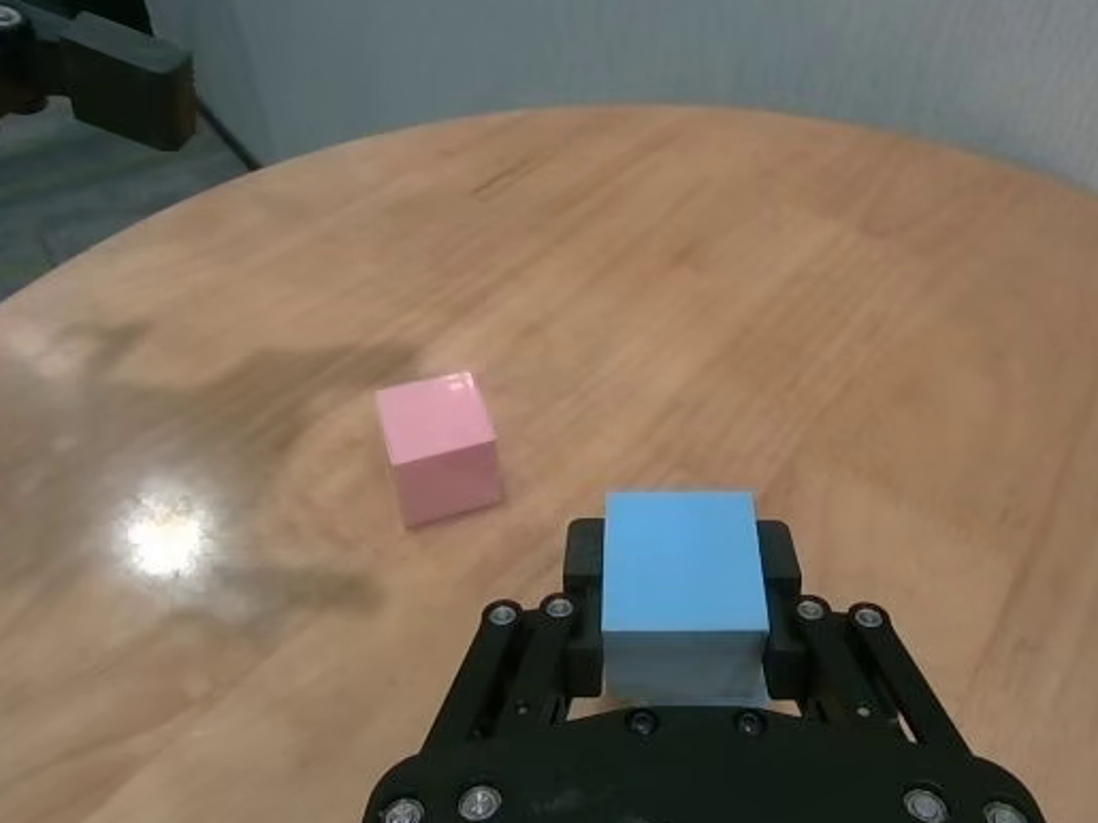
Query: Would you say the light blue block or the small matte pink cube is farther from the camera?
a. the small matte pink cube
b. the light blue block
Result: a
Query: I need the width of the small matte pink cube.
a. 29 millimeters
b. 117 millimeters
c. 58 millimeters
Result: a
